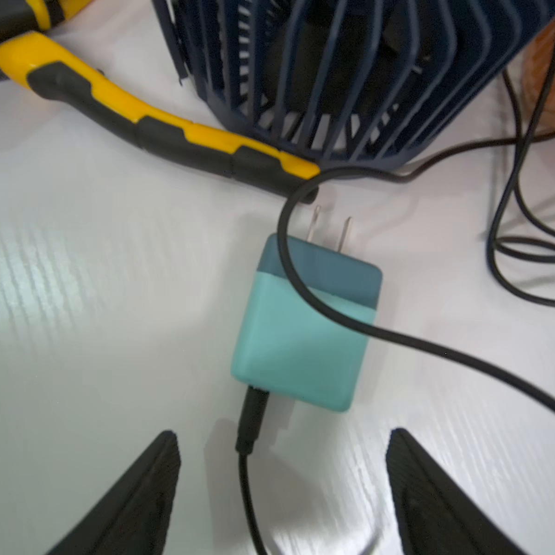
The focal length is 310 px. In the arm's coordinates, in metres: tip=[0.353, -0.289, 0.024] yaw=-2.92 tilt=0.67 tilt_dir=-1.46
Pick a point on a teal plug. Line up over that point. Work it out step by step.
Teal plug: pixel (297, 353)
Where the gripper would land: (279, 429)
Gap right in the picture ≈ 0.004 m
Gap up in the picture ≈ 0.027 m
Picture right, in the arm's axes = (cos(yaw), sin(yaw)) = (cos(-2.92), sin(-2.92)) = (-0.976, -0.220)
Picture up, in the arm's axes = (-sin(yaw), cos(yaw)) = (0.220, -0.976)
Move = gap right × picture right + gap up × picture up = 0.004 × (-0.976, -0.220) + 0.027 × (0.220, -0.976) = (0.002, -0.027) m
Target = tip + move = (0.353, -0.289) + (0.002, -0.027) = (0.355, -0.316) m
Length of the move = √(0.002² + (-0.027)²) = 0.027 m
Already lined up (within 0.02 m)? 0.027 ≥ 0.02, so no
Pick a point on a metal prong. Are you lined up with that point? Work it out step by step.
Metal prong: pixel (315, 214)
Where the gripper would land: (279, 429)
Gap right in the picture ≈ 0.015 m
Gap up in the picture ≈ 0.077 m
Picture right, in the arm's axes = (cos(yaw), sin(yaw)) = (cos(-2.92), sin(-2.92)) = (-0.976, -0.220)
Picture up, in the arm's axes = (-sin(yaw), cos(yaw)) = (0.220, -0.976)
Move = gap right × picture right + gap up × picture up = 0.015 × (-0.976, -0.220) + 0.077 × (0.220, -0.976) = (0.002, -0.078) m
Target = tip + move = (0.353, -0.289) + (0.002, -0.078) = (0.355, -0.367) m
Length of the move = √(0.002² + (-0.078)²) = 0.078 m
Lined up (within 0.02 m)? 0.078 ≥ 0.02, so no
